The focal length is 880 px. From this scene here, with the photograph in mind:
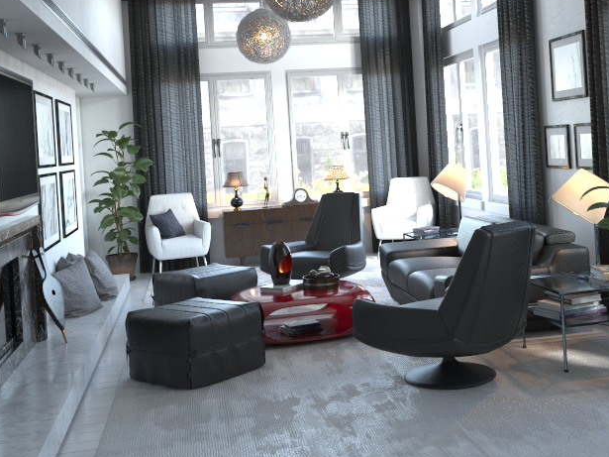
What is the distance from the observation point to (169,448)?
12.7 feet

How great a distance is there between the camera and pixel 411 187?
957cm

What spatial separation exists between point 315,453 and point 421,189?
6139mm

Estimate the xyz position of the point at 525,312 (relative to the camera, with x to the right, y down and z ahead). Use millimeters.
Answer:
(1113, 426, 4408)

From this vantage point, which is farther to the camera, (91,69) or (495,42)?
(495,42)

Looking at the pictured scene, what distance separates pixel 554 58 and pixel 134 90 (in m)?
4.73

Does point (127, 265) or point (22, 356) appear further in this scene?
point (127, 265)

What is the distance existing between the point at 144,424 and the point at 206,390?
1.79ft

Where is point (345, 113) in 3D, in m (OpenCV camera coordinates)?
(0.45, -1.28, 9.76)

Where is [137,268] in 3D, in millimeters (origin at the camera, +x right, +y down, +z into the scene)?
(-1769, 408, 9635)

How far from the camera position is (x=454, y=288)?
4.14 m

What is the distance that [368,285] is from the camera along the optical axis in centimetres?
763

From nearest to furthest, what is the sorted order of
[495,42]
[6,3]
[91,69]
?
[6,3] < [91,69] < [495,42]

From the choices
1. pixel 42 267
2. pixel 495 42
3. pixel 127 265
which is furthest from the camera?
pixel 127 265

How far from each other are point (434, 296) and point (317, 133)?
15.2ft

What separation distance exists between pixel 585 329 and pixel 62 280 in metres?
3.53

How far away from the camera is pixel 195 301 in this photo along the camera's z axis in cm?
528

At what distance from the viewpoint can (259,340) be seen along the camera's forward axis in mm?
5112

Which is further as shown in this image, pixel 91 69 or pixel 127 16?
pixel 127 16

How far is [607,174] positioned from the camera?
553 centimetres

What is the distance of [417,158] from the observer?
982 cm

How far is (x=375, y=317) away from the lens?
4.40 meters

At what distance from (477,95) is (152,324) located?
14.7 feet
